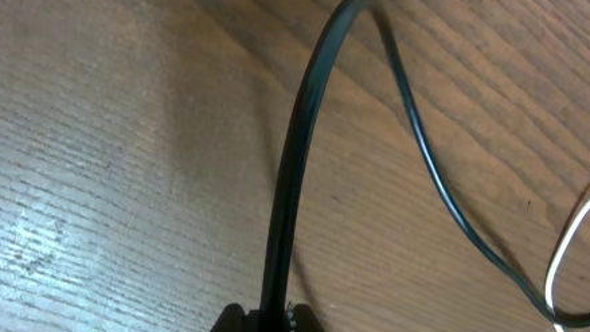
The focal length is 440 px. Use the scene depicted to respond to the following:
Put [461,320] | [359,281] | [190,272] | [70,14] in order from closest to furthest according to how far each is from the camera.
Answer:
[70,14] → [190,272] → [359,281] → [461,320]

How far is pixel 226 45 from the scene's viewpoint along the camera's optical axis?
179 millimetres

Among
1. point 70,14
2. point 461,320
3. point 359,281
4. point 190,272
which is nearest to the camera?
point 70,14

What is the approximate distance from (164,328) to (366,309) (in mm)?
98

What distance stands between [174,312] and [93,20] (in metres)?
0.126

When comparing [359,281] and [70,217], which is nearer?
[70,217]

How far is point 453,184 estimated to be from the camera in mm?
223

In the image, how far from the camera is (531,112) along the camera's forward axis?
0.231m

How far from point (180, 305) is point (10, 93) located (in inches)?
4.36

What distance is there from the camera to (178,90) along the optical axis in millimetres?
176

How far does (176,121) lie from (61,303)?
0.295 feet

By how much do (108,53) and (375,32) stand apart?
11.4cm

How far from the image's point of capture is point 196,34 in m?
0.175

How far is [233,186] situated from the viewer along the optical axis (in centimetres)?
18.9

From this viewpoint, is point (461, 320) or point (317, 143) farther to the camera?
point (461, 320)

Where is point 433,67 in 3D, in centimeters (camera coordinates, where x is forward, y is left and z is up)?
(21.0, -6.4, 4.6)

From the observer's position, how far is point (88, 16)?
0.531ft

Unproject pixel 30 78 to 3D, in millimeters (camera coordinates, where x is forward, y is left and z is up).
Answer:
(159, 100, 33)

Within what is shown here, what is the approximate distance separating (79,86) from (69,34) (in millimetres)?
20

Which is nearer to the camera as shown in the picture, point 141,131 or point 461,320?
point 141,131

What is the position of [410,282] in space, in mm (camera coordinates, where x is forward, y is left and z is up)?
(225, -59, -60)

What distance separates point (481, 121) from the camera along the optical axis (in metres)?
0.222

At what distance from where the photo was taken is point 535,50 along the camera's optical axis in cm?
22.5
